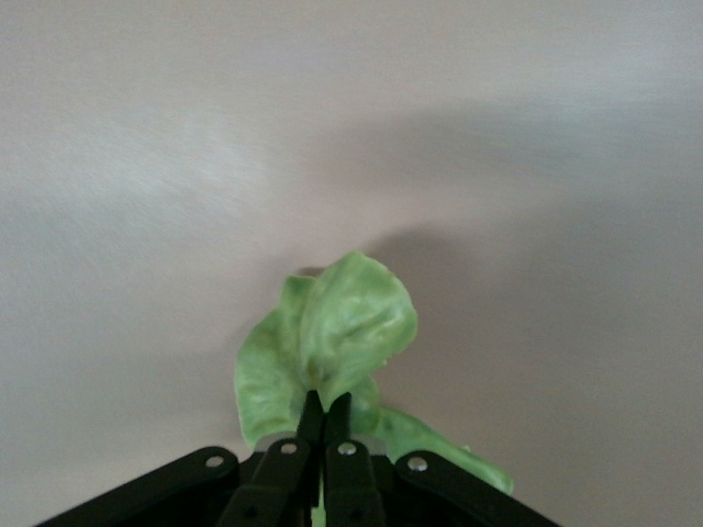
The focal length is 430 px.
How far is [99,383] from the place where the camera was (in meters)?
0.195

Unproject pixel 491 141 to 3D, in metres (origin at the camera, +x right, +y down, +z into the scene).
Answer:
(0.057, -0.053, 0.177)

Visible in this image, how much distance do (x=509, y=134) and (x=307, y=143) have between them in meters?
0.084

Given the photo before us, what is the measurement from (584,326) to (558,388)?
32 millimetres

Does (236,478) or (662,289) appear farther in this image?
(662,289)

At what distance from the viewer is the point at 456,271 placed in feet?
0.616

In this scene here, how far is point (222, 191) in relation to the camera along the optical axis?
0.179 meters

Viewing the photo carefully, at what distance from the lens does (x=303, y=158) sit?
17.7 cm

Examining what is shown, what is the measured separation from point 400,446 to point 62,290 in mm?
159

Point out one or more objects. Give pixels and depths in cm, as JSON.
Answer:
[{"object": "lettuce leaf", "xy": [346, 317], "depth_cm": 15.3}]

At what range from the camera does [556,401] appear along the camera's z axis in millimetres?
201

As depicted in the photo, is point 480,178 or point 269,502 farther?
point 480,178

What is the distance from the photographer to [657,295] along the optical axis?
19.2 cm

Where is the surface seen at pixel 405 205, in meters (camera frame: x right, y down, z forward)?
(0.022, -0.027, 0.182)

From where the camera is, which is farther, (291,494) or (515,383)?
(515,383)

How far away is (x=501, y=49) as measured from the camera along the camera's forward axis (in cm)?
17.0

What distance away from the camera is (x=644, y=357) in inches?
7.78

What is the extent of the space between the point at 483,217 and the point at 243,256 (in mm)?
105
